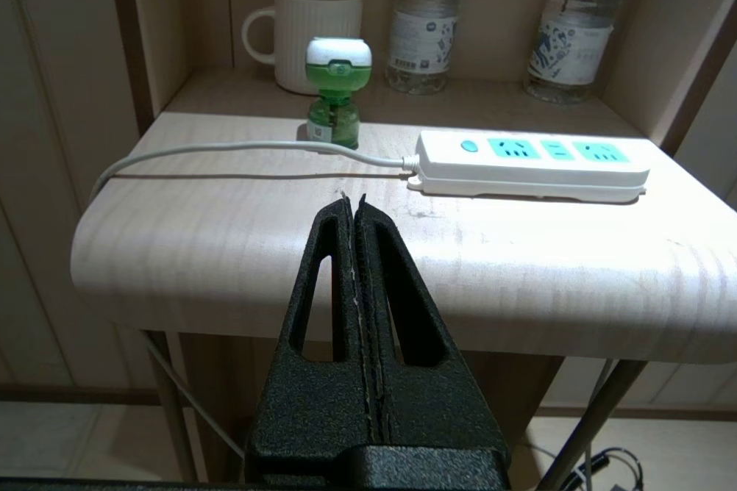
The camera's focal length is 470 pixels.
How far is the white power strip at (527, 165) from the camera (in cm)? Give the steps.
True span ≈ 15.1 cm
Edge pixels: (419, 160), (649, 171)
Span in pixels = sqrt((649 - 419)^2 + (171 - 160)^2) = 230 px
Depth = focal length * true span / span in pixels = 470 * 15.1 / 230 = 30.9 cm
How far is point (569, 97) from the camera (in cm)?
45.9
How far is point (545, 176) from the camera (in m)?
0.312
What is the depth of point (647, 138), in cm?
41.8
